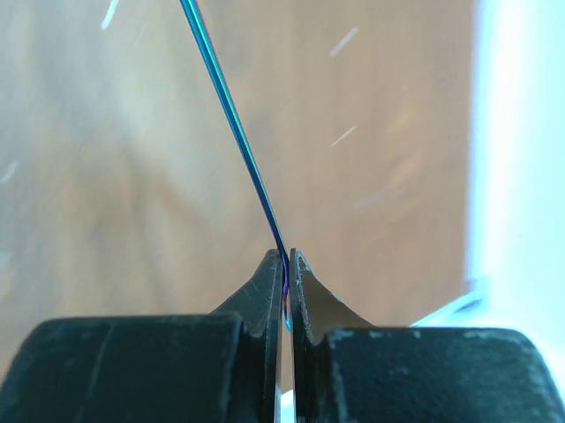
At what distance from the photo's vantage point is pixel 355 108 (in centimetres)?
33.9

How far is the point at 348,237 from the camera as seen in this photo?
1.222 ft

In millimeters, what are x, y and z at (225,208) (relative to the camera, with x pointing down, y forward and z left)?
(-7, 295, 54)

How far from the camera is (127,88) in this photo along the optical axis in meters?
0.239

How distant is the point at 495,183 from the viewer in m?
0.485

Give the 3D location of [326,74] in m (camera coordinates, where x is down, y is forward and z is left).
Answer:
(-0.130, 0.315, -0.033)

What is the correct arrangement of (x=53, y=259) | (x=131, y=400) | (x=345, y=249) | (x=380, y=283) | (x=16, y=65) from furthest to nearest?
(x=380, y=283) → (x=345, y=249) → (x=53, y=259) → (x=16, y=65) → (x=131, y=400)

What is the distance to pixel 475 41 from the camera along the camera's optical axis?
0.404 meters

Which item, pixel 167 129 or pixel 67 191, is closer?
pixel 67 191

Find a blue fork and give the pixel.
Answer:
[232,119]

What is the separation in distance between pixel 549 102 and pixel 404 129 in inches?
7.70

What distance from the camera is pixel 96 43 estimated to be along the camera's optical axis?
22.5cm

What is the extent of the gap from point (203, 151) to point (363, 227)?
0.635 feet

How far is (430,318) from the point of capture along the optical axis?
48.6 centimetres

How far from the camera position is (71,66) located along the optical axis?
0.221 metres

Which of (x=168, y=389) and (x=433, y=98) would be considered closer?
(x=168, y=389)

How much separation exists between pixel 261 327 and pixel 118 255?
22.6cm

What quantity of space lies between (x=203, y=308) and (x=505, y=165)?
437mm
